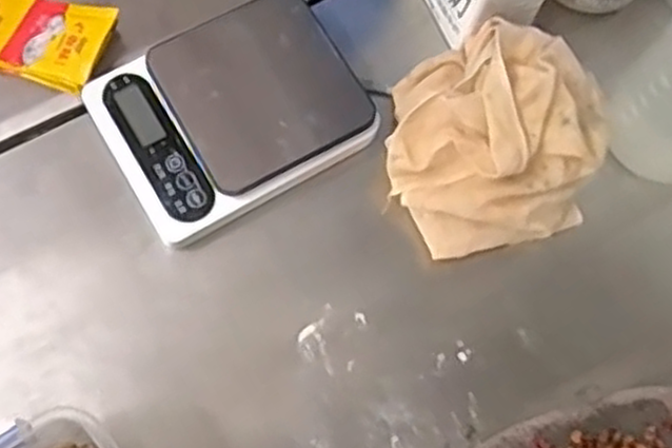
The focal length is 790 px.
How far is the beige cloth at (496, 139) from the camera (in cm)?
53.0
